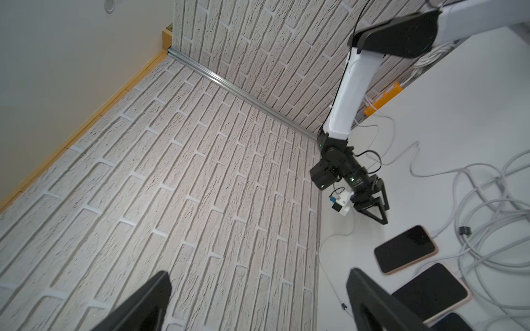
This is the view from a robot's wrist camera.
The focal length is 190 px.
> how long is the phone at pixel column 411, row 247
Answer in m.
It measures roughly 0.147 meters.
